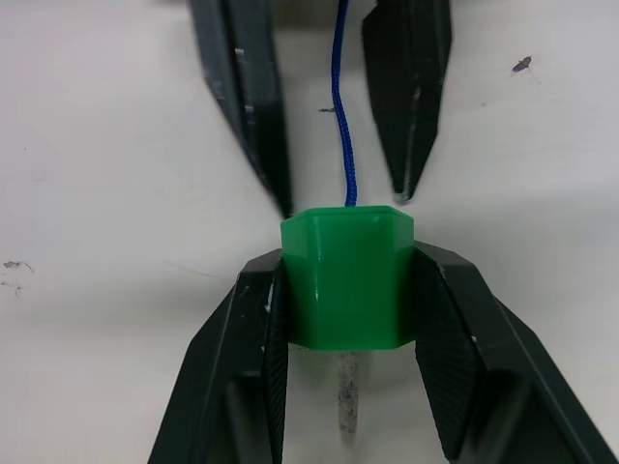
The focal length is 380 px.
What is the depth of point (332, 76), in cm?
11.1
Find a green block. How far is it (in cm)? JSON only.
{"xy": [346, 255], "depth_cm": 7.7}
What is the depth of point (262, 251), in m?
0.101
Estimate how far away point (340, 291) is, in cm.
7.7
